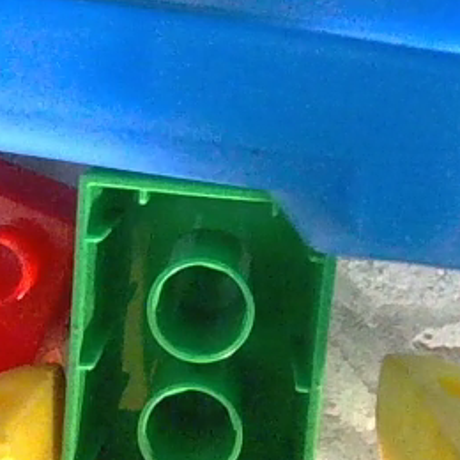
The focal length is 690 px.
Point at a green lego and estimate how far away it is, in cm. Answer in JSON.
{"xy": [204, 296], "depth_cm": 9.7}
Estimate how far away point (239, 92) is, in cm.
4.9
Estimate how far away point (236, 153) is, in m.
0.050
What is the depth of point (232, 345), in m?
0.083
